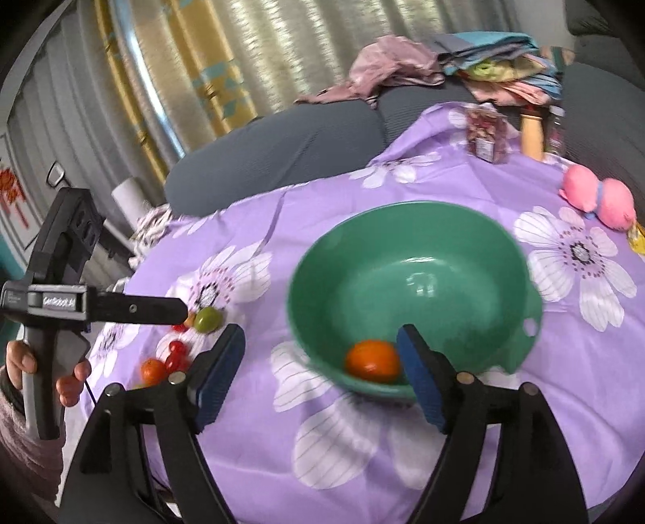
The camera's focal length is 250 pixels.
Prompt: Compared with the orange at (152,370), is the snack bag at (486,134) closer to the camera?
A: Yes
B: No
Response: B: No

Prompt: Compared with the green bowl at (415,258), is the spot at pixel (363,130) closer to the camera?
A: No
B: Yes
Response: A: No

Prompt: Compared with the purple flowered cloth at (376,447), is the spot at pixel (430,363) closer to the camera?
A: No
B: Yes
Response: B: Yes

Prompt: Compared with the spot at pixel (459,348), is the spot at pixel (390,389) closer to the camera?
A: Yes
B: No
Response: A: Yes

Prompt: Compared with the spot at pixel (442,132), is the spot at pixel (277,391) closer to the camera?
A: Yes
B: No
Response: A: Yes

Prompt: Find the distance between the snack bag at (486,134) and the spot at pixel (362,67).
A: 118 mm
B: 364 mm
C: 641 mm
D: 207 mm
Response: B: 364 mm

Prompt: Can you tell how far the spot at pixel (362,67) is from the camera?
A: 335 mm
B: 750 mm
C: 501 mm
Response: C: 501 mm

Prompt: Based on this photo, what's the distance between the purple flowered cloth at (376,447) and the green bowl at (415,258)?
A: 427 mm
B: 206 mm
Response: B: 206 mm

